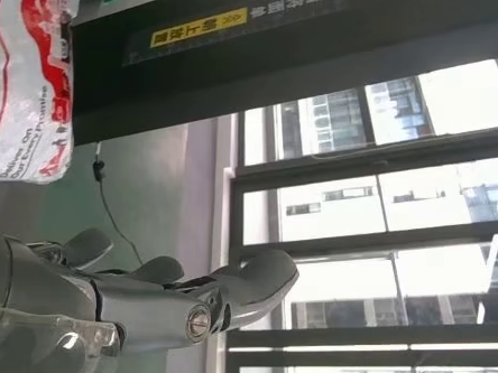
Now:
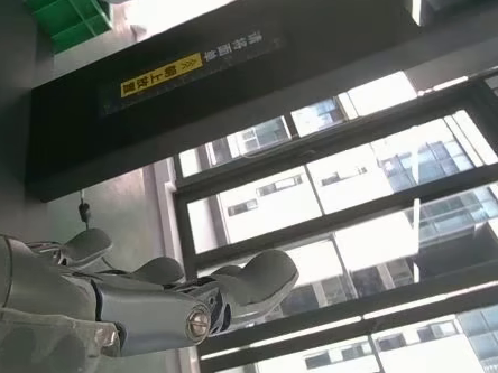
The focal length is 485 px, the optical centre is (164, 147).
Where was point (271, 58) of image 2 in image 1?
[329, 22]
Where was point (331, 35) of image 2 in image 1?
[409, 1]
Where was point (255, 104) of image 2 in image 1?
[299, 73]
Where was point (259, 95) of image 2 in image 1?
[305, 63]
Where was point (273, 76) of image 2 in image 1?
[326, 42]
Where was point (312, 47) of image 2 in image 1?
[382, 13]
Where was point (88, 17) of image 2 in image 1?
out of view
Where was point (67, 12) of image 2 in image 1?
out of view
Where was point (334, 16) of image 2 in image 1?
out of view
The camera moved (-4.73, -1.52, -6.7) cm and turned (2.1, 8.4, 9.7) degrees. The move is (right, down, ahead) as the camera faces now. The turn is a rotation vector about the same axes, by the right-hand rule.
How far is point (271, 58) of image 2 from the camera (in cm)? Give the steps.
In image 1: (329, 22)
Lens distortion: small
Corrected for the turn = (329, 22) rotated by (-2.1, -8.4, -9.7) degrees = (232, 26)
Disparity in x = 232 - 271 = -39 px
Pixels from centre = 232 - 164 = 68 px
Depth = (focal length * move right - pixels from centre * move ahead) / disparity = (485 * (-4.73) - 68 * (-6.7)) / (-39) = (-2294.05 - (-455.6)) / (-39) = -1838.45 / (-39) = 47.1 cm
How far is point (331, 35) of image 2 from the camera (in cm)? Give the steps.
In image 1: (409, 1)
Lens distortion: small
Corrected for the turn = (409, 1) rotated by (-2.1, -8.4, -9.7) degrees = (299, -3)
Disparity in y = -3 - 35 = -38 px
Pixels from centre = -3 - 147 = -150 px
Depth = (focal length * move down - pixels from centre * move ahead) / disparity = (485 * (-1.52) - (-150) * (-6.7)) / (-38) = (-737.2 - 1005) / (-38) = -1742.2 / (-38) = 45.8 cm
